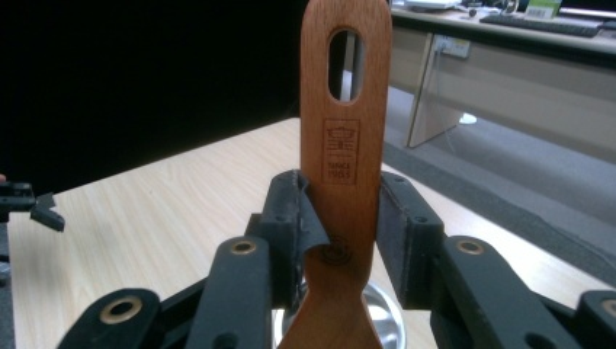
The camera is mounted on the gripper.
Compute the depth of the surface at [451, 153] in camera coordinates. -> Approx. 222.5 centimetres.
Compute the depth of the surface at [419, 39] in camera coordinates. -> Approx. 187.0 centimetres.
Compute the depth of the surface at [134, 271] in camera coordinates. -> Approx. 41.0 centimetres.
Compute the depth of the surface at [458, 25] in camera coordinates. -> Approx. 114.2 centimetres.
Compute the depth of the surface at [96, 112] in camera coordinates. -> Approx. 77.9 centimetres.
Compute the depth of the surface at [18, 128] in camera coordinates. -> Approx. 69.5 centimetres.
